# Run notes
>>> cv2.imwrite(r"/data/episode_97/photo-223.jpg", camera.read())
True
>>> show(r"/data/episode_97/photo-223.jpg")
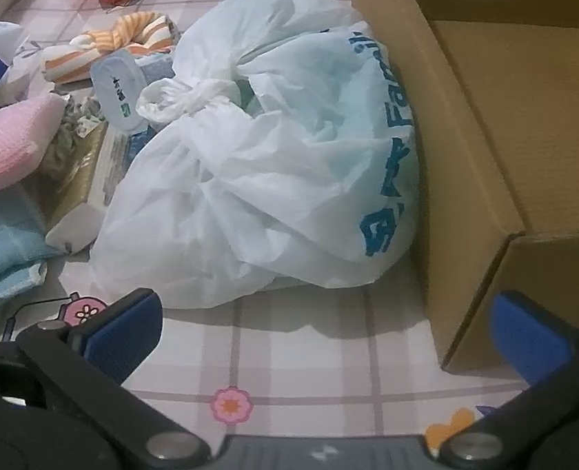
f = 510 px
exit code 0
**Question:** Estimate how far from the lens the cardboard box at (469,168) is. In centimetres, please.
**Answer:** 19.0 centimetres

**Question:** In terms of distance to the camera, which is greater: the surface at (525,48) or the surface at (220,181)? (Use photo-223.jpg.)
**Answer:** the surface at (525,48)

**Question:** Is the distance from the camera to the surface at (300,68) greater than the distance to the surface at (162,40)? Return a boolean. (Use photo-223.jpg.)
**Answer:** false

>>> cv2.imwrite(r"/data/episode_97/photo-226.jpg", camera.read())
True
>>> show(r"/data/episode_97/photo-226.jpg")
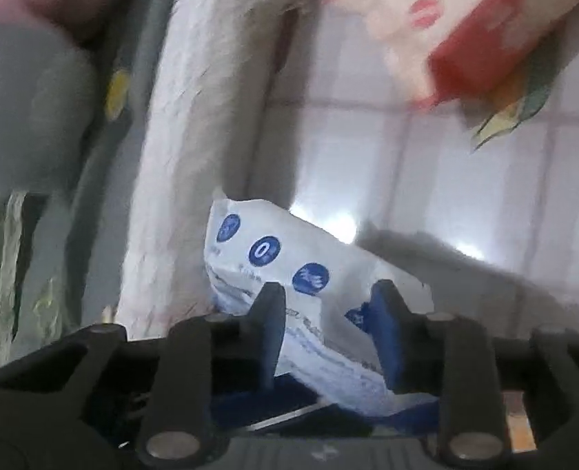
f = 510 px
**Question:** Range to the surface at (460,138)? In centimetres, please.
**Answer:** 22.9 centimetres

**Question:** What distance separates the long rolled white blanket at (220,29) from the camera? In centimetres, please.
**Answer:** 29.1 centimetres

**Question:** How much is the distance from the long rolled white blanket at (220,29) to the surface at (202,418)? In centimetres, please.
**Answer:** 27.0 centimetres

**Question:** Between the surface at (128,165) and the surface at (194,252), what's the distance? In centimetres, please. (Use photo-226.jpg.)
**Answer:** 13.0 centimetres

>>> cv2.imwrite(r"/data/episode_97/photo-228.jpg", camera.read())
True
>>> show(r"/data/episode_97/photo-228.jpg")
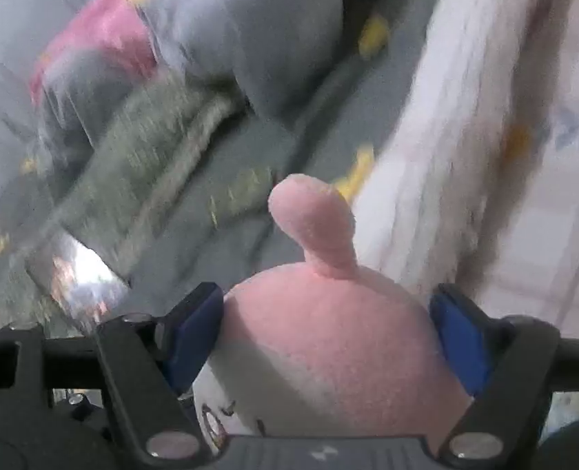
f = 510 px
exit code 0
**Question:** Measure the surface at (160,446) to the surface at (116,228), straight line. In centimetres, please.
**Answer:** 59.4 centimetres

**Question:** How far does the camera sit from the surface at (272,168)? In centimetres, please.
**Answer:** 50.8 centimetres

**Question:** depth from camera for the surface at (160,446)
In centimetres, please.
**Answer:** 6.2 centimetres

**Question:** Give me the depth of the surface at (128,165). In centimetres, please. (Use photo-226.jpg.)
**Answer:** 38.5 centimetres

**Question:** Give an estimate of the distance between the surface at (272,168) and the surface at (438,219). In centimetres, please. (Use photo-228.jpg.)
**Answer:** 23.2 centimetres

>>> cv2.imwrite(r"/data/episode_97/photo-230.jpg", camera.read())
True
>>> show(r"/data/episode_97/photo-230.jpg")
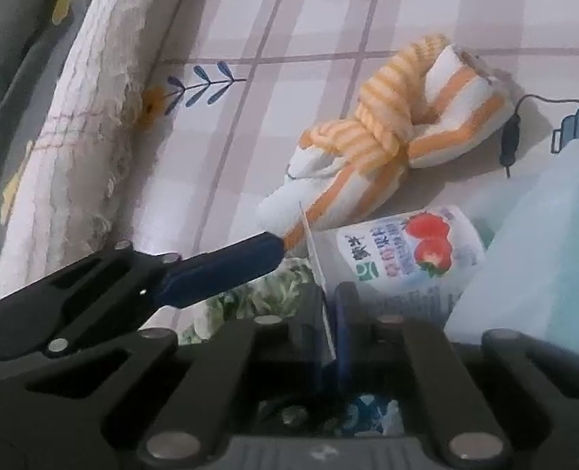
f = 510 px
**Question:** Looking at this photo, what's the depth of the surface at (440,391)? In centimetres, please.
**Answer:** 7.1 centimetres

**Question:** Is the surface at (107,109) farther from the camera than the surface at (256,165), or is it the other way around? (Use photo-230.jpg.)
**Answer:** the surface at (107,109)

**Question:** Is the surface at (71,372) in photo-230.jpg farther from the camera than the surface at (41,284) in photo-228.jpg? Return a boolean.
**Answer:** false

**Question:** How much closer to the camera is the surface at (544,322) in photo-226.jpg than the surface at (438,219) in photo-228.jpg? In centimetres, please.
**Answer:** 11.6 centimetres

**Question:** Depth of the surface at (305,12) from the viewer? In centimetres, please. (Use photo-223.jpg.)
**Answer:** 29.4 centimetres

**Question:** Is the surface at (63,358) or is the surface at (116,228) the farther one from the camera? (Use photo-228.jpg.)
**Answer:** the surface at (116,228)

